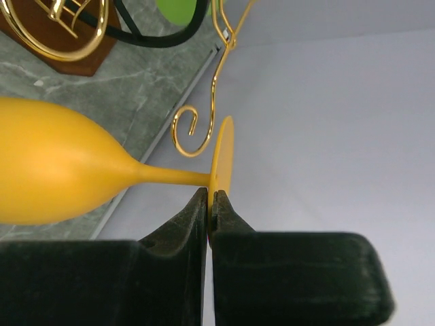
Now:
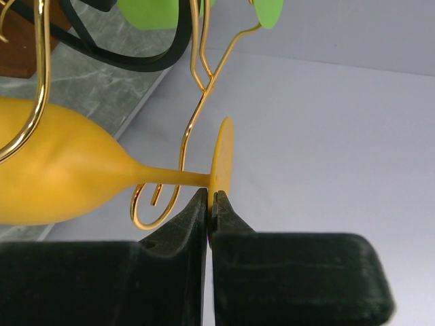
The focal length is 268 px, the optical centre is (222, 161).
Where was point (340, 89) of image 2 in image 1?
[369, 57]
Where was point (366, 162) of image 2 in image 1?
[401, 117]
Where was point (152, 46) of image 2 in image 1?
[188, 47]
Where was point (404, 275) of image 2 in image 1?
out of view
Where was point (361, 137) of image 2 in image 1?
[394, 95]
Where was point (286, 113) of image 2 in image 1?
[316, 87]
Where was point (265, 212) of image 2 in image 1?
[302, 176]
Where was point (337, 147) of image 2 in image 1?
[369, 108]
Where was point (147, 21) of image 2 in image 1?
[180, 14]
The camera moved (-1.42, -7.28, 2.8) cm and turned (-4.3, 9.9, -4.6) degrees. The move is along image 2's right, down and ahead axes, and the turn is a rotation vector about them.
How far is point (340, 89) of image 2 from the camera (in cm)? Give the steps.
Same point in image 1: (369, 57)
Lens distortion: small
Corrected for the turn = (369, 57) rotated by (4.3, -9.9, 4.6) degrees = (325, 52)
Parallax in y = 52 - 89 = -37 px
Pixels from centre = 52 - 161 = -109 px
Depth = (focal length * move down - pixels from centre * move ahead) / parallax = (268 * (-7.28) - (-109) * 2.8) / (-37) = (-1951.04 - (-305.2)) / (-37) = -1645.84 / (-37) = 44.5 cm
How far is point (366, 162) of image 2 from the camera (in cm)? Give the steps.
Same point in image 1: (401, 117)
Lens distortion: small
Corrected for the turn = (401, 117) rotated by (4.3, -9.9, 4.6) degrees = (346, 113)
Parallax in y = 113 - 162 = -49 px
Pixels from centre = 113 - 161 = -48 px
Depth = (focal length * move down - pixels from centre * move ahead) / parallax = (268 * (-7.28) - (-48) * 2.8) / (-49) = (-1951.04 - (-134.4)) / (-49) = -1816.64 / (-49) = 37.1 cm
